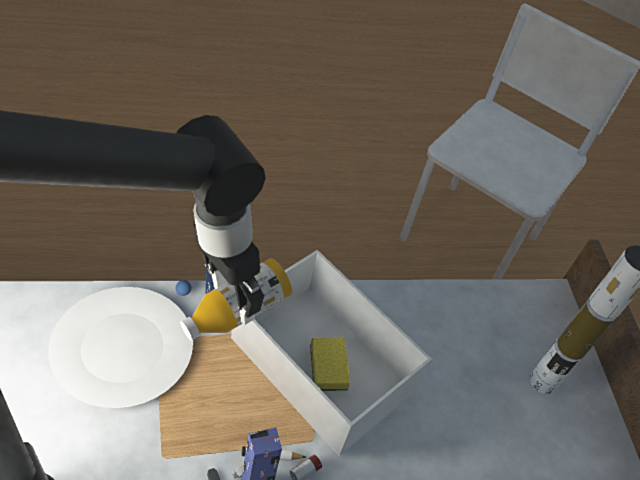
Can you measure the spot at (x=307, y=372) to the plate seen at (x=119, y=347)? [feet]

1.1

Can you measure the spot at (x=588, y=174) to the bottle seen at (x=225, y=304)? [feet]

8.4

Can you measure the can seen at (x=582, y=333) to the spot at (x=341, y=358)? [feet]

1.4

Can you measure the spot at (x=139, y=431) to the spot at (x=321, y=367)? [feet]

1.1

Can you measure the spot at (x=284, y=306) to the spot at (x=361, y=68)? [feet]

7.2

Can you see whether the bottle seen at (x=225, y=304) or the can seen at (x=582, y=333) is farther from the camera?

can

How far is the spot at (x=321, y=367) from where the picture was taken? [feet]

4.3

